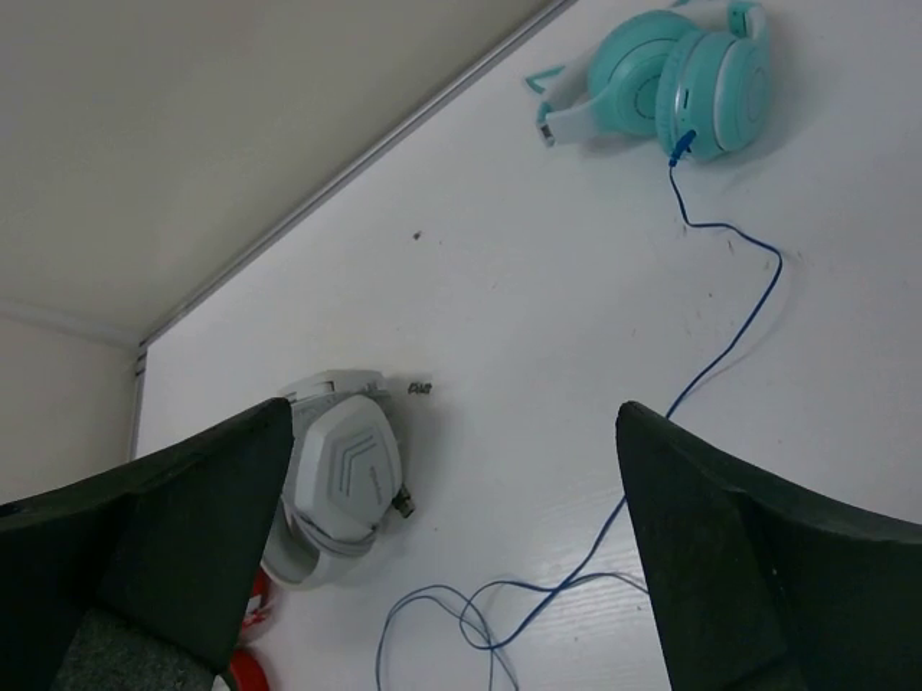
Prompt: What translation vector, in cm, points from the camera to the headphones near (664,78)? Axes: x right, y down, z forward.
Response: (12.5, -17.2, 36.7)

